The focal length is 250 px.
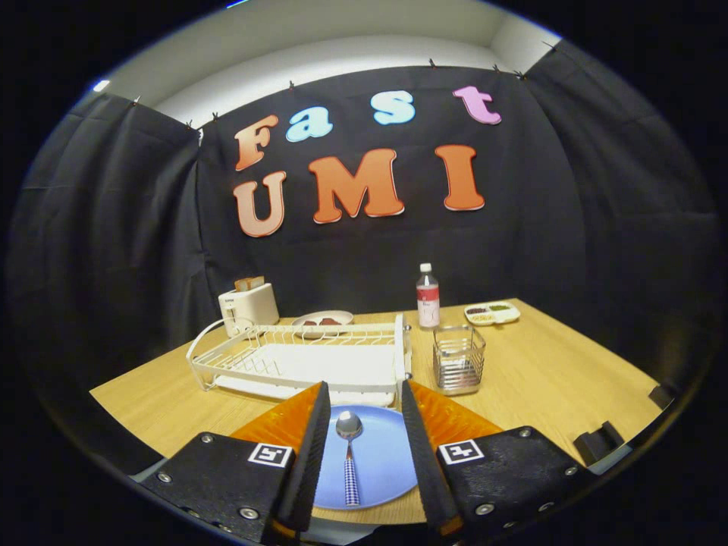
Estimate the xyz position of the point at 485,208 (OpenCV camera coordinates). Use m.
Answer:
(0.442, -0.275, 0.802)

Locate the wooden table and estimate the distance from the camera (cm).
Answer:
(553, 380), 27.9 cm

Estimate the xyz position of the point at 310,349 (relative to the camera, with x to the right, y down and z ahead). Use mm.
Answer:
(-125, 205, 546)

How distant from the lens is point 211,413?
285mm

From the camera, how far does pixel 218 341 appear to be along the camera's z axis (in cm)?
65.2

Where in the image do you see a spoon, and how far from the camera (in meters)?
[349,447], 0.220 meters

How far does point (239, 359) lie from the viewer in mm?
500

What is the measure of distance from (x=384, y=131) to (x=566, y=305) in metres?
1.095

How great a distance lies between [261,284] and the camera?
768 millimetres

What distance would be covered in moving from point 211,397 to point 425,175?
3.182 feet

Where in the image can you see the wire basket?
(458, 359)

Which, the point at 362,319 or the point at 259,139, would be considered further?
the point at 259,139

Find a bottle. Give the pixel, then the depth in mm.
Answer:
(428, 296), 597 mm

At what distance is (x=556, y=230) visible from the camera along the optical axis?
0.750 m

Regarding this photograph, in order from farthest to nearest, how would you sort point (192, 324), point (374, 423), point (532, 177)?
point (192, 324), point (532, 177), point (374, 423)

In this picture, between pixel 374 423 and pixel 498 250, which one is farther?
pixel 498 250

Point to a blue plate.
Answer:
[380,455]

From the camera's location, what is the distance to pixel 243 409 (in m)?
0.309

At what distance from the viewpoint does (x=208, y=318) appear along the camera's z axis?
38.49 inches

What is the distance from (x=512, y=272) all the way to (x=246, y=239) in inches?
42.63

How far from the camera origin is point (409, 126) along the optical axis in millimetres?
819

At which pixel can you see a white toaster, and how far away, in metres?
(249, 305), 0.650 metres

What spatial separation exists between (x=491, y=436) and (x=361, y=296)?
853 mm
